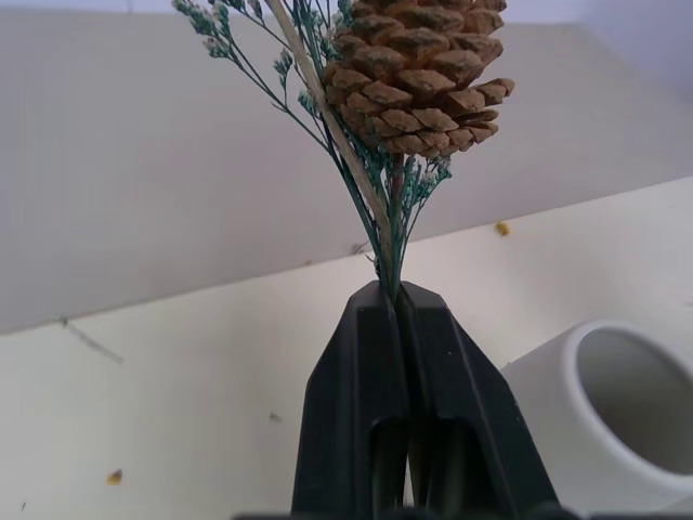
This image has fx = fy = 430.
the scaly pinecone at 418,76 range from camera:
3.3 in
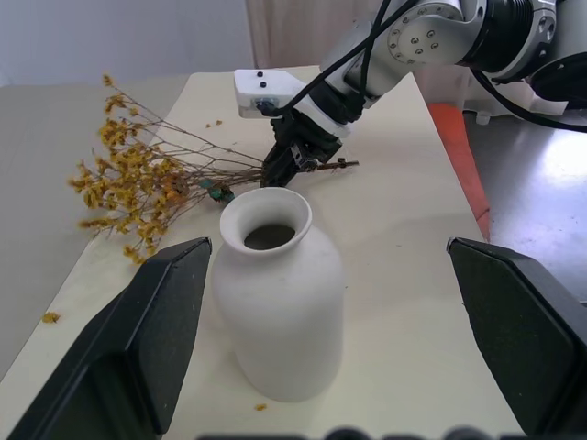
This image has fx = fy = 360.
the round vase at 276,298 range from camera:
7.0 in
